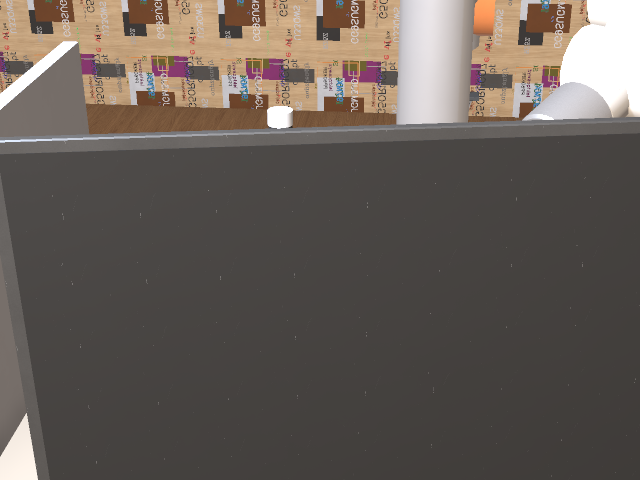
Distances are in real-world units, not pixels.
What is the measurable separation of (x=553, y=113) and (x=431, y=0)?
228 millimetres

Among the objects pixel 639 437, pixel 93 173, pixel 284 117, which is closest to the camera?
pixel 93 173

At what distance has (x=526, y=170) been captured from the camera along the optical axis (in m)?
0.69

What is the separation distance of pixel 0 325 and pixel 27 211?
1.468ft

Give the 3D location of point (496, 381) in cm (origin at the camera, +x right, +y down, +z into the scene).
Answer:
(13.2, 10.6, 76.1)

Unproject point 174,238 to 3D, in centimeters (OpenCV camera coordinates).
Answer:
(-9.9, -0.1, 69.2)

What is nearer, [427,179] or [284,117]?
[427,179]

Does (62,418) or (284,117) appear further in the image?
(284,117)

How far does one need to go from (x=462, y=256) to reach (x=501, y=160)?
75mm

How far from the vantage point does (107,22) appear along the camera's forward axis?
3.91 meters

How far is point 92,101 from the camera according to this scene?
4.06 m

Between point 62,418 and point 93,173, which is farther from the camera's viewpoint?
point 62,418

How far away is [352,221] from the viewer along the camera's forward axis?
69.5cm

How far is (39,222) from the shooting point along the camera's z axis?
0.68m

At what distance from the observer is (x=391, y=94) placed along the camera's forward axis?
3894 millimetres

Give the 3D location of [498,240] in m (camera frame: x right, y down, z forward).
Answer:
(0.124, 0.000, 0.708)

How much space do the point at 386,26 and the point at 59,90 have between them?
267.4cm

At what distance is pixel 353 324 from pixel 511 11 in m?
3.17

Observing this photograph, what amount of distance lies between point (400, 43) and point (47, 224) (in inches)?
23.20

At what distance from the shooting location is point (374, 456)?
30.89 inches

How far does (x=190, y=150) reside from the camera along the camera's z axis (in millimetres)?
664

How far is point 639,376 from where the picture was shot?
2.517ft

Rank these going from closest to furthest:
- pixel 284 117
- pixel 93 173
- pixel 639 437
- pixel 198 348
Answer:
pixel 93 173 → pixel 198 348 → pixel 639 437 → pixel 284 117
